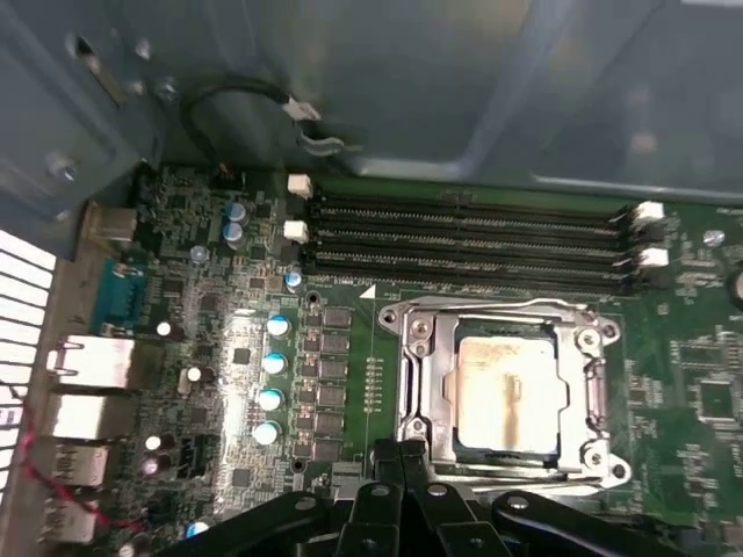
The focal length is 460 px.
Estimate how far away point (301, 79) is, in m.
0.153
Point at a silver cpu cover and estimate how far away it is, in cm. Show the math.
Position in the image: (504, 382)
Endpoints: (400, 392), (605, 398)
Span in pixels = sqrt((605 - 400)**2 + (398 - 392)**2) = 205 px
True span ~ 8.3 cm
Depth = focal length * true span / span in pixels = 460 * 8.3 / 205 = 18.6 cm
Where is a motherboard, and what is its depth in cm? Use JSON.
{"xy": [326, 316], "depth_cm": 18.5}
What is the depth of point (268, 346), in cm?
18.6
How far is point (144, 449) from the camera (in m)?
0.173
